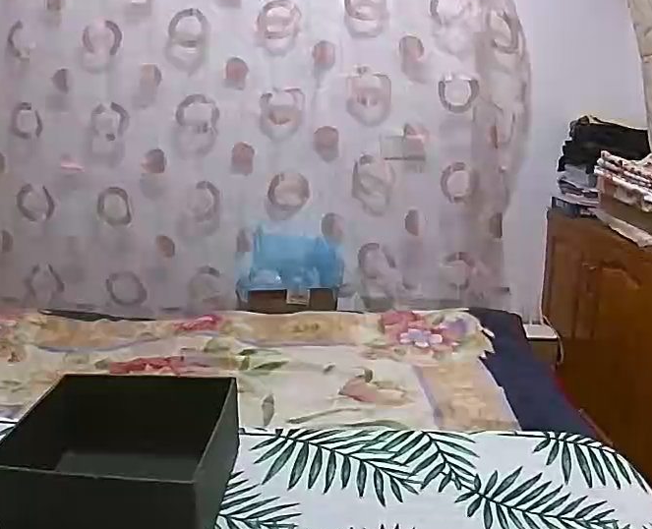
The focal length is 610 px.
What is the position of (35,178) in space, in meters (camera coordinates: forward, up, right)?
(2.099, 0.363, -1.065)

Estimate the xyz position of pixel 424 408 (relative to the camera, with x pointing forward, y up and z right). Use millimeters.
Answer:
(1106, -260, 189)

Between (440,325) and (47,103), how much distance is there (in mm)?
1593

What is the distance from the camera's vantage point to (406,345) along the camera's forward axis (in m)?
1.429

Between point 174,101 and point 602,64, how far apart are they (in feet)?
5.358

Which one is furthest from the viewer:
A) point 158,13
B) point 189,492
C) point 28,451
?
point 158,13

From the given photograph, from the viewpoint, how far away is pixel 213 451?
32.2cm

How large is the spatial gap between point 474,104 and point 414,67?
0.815 ft

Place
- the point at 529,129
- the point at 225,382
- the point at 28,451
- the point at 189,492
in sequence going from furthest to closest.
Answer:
the point at 529,129, the point at 225,382, the point at 28,451, the point at 189,492

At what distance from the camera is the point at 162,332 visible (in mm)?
1468

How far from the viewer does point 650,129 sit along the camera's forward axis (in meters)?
1.917

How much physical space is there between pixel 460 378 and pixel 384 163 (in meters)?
1.117

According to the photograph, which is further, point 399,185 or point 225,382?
point 399,185

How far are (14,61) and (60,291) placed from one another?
0.937 metres

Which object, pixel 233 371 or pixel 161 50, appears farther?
pixel 161 50

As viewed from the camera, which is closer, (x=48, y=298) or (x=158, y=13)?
(x=158, y=13)

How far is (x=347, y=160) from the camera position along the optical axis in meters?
2.198

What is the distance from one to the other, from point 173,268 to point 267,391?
1.169 metres

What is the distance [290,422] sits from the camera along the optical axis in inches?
41.18

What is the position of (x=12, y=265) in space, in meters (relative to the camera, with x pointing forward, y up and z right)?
(2.162, 0.031, -1.215)

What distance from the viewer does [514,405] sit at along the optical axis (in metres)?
1.129

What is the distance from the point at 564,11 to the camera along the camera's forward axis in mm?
2093

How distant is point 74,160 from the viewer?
6.892 feet
